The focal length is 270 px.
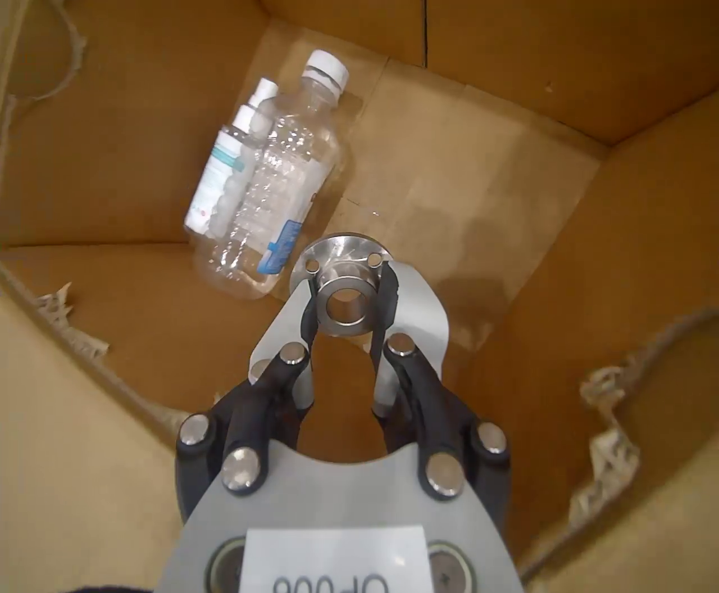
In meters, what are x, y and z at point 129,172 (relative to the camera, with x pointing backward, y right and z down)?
(-0.193, -0.163, -0.087)

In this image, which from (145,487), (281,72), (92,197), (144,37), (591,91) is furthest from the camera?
(281,72)

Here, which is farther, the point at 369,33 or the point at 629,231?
the point at 369,33

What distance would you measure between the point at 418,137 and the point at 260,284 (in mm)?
168

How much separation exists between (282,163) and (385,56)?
12.1 centimetres

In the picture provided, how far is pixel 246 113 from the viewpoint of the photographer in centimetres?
20.1

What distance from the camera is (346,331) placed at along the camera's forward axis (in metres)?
0.132

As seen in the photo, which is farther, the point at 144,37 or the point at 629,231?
the point at 144,37

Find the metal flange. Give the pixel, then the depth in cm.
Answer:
[342, 252], 12.7 cm

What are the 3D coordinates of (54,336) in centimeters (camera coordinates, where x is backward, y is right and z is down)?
(-12.0, -13.9, 2.2)

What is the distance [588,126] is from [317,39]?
0.214 meters

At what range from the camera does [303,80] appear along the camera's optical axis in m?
0.177

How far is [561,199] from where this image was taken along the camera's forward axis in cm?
18.1

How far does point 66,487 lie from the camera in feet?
0.343

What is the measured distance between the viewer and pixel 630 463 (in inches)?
2.55

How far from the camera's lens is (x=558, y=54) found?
0.123m

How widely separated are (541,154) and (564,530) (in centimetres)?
21.1

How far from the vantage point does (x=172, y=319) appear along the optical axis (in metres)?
0.166
